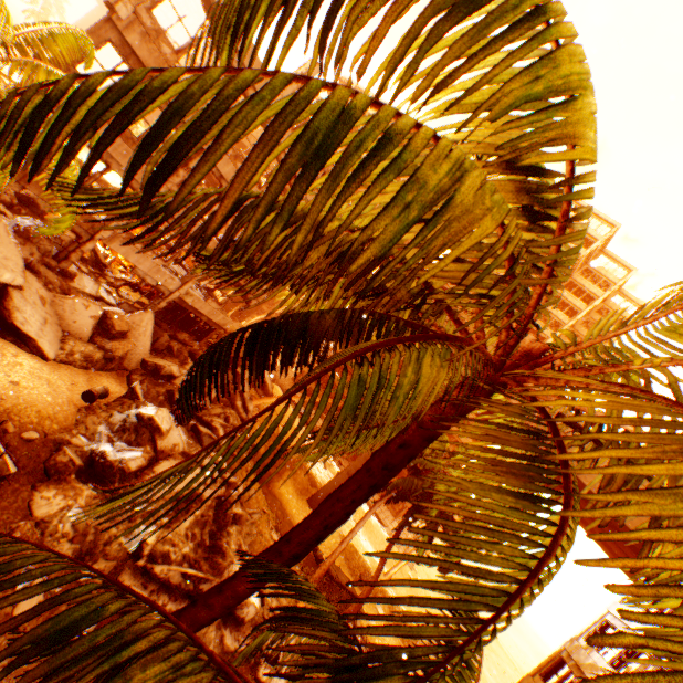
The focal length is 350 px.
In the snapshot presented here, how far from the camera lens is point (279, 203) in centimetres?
330

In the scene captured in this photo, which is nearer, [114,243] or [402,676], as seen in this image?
[402,676]

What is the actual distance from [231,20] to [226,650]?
47.1 feet

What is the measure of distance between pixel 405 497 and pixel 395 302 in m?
20.8

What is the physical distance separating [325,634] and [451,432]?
4.37 ft

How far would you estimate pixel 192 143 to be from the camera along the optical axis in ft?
5.26

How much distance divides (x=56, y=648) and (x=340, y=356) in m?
3.42

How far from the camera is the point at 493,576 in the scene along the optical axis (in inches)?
70.1

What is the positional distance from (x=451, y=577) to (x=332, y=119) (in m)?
2.67

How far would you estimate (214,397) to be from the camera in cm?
1957

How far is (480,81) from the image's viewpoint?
179 cm

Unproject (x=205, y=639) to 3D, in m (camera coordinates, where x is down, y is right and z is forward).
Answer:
(8.43, -3.85, 9.89)

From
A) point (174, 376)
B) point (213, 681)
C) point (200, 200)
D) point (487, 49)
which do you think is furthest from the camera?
point (174, 376)

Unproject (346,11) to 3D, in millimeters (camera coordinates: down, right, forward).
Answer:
(-2003, 31, 2178)

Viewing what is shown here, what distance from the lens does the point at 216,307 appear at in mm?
22535

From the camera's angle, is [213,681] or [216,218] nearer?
[216,218]

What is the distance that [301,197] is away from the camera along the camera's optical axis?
1.69 meters

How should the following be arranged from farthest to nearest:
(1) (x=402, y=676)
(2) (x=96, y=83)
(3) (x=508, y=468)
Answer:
1. (3) (x=508, y=468)
2. (1) (x=402, y=676)
3. (2) (x=96, y=83)

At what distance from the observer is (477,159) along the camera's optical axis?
3264mm

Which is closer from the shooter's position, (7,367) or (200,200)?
(200,200)

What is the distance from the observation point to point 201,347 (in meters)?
24.3

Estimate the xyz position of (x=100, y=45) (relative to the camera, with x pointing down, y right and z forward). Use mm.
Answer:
(-9424, -7702, 11422)

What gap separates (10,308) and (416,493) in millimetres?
20300
